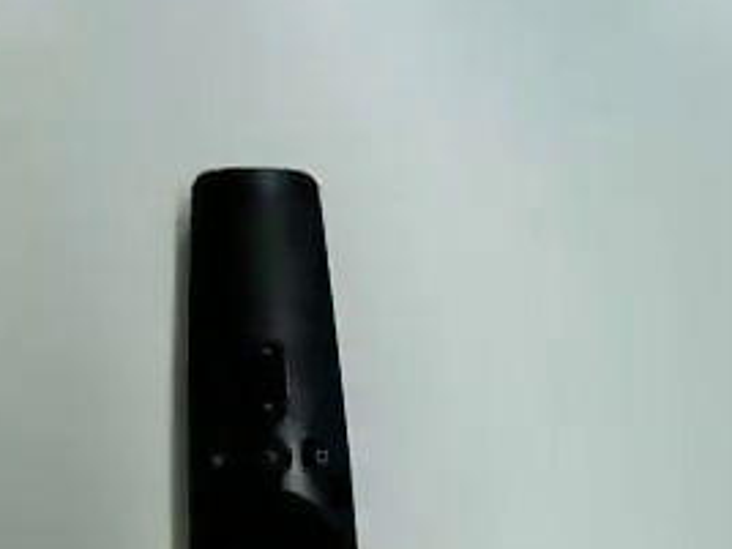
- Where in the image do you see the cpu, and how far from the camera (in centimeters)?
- I can't spot any cpu.
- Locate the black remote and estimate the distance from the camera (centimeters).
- column 266, row 452, 12.0 centimeters
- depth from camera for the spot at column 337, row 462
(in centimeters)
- approximately 12.4 centimeters
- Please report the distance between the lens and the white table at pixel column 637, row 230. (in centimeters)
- approximately 18.8 centimeters
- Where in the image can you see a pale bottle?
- This image doesn't seem to have a pale bottle in it.
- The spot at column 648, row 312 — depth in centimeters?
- approximately 17.1 centimeters
